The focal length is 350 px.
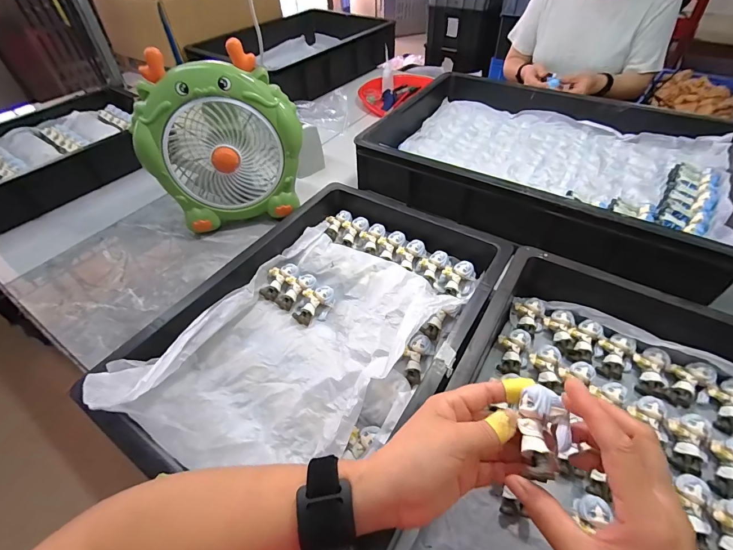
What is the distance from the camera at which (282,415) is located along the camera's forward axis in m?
0.371

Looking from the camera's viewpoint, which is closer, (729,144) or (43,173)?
(729,144)

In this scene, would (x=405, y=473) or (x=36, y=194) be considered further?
(x=36, y=194)

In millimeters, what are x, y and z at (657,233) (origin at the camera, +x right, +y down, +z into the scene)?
(372, -53, 455)

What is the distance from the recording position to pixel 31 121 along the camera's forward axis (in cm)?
110.9

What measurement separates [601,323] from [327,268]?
0.363m

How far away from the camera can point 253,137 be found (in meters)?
0.657

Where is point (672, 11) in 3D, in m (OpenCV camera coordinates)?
(0.754, -0.650, 0.874)

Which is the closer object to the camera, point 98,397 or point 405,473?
point 405,473

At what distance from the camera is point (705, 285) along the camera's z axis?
46.5 centimetres

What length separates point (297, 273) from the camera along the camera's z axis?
1.639 feet

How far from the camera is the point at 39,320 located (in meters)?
0.571

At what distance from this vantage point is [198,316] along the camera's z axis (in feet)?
1.382

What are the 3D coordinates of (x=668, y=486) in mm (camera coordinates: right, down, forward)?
(170, 119, 202)

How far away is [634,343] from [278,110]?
0.580m

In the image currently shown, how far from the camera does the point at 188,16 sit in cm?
104.7

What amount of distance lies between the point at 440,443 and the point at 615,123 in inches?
29.51

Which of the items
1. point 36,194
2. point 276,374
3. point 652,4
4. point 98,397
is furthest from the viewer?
point 652,4

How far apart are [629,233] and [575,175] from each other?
198 millimetres

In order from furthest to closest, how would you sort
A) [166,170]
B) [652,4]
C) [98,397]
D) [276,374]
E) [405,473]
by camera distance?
[652,4] > [166,170] > [276,374] > [98,397] > [405,473]

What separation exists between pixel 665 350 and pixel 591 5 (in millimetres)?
991

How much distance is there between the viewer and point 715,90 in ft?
5.388

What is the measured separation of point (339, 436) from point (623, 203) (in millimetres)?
536
